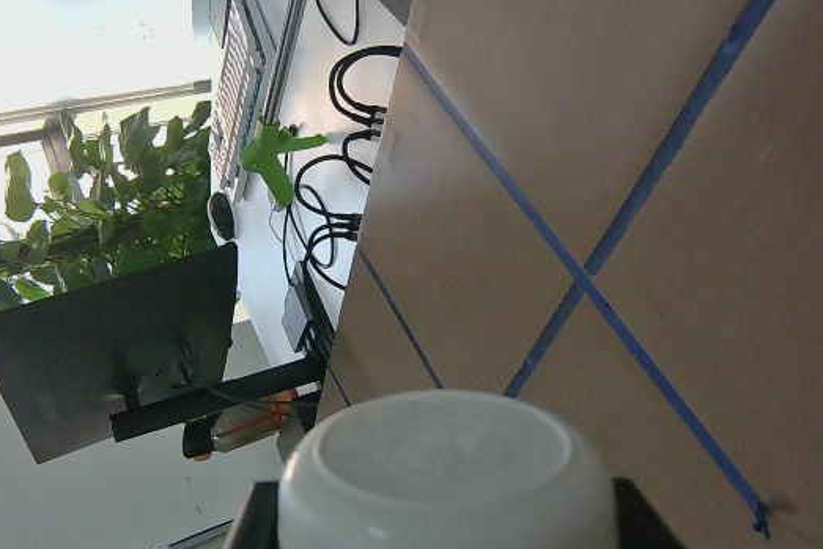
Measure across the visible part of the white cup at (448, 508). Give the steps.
True span ≈ 5.5 cm
Opposite edges: (279, 508), (614, 508)
Span in the image = 614 - 279 = 335 px
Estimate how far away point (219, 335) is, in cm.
107.4
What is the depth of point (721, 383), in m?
0.370
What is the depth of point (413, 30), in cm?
54.6
